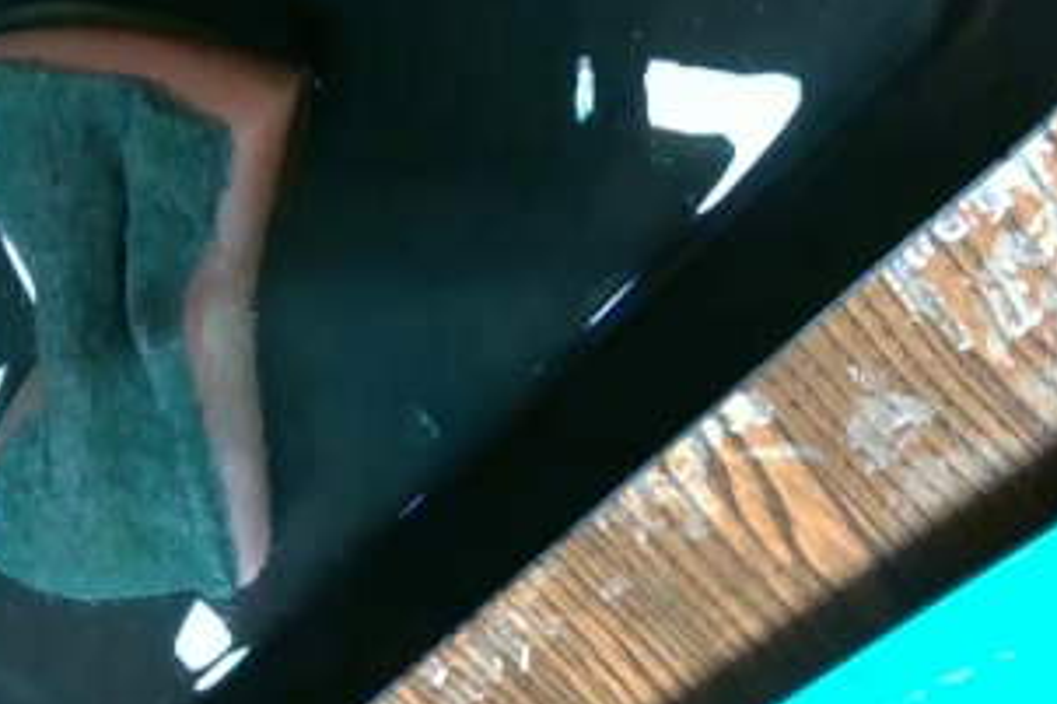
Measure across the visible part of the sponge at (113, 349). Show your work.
Actual size ~ 9.4 cm
Edge pixels: (113, 29), (113, 597)
Apparent size = 597 - 29 = 568 px
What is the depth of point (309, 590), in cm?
23.2
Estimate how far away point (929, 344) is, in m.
0.23
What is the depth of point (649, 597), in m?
0.24
